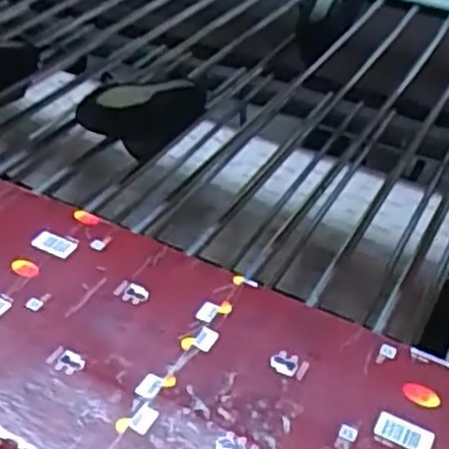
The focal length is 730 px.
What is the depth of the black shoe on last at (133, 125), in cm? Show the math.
Edge pixels: (75, 118), (204, 108)
True size: about 16.5 cm
Size in the image = sqrt((204 - 75)^2 + (118 - 108)^2) = 129 px
Depth = focal length * true size / size in the image = 730 * 16.5 / 129 = 93.4 cm
